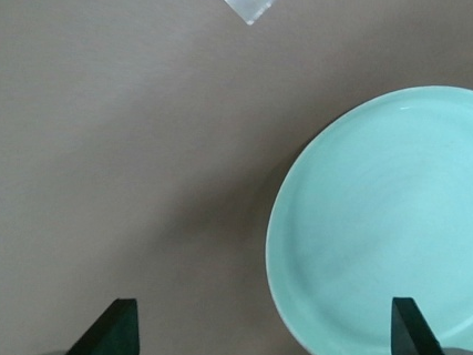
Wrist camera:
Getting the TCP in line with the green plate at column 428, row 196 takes 8.9 cm right and 2.5 cm up.
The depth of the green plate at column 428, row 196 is 25.0 cm.
